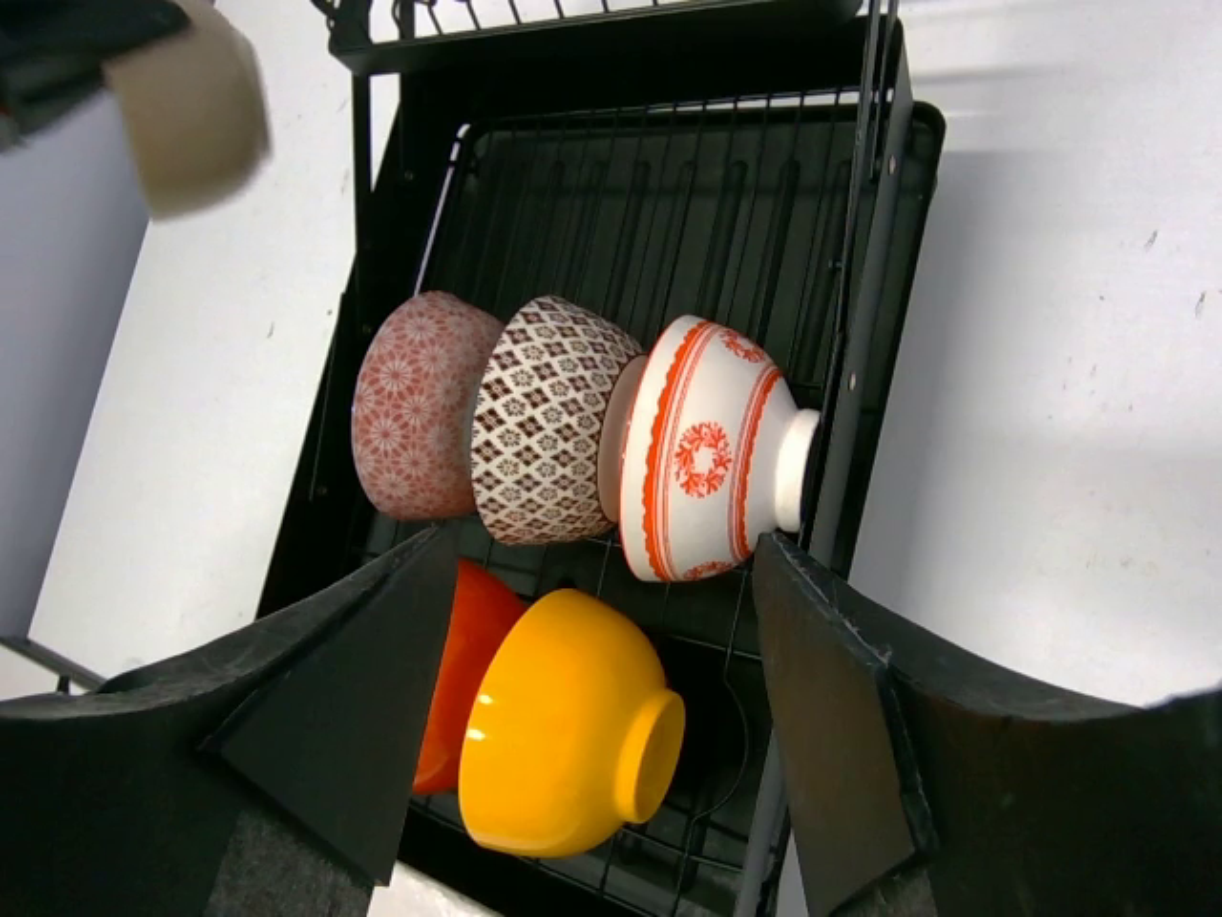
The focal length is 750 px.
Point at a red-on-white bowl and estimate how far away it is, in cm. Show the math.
Location: (718, 434)
Opposite edges: (696, 577), (738, 334)
Size in pixels = sqrt((738 - 696)**2 + (577 - 334)**2) = 247 px
Physical size ~ 9.7 cm
Depth = focal length * physical size / size in pixels = 750 * 9.7 / 247 = 29.5 cm
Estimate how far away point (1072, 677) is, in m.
0.33
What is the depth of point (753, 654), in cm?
36.2
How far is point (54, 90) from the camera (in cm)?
29.4
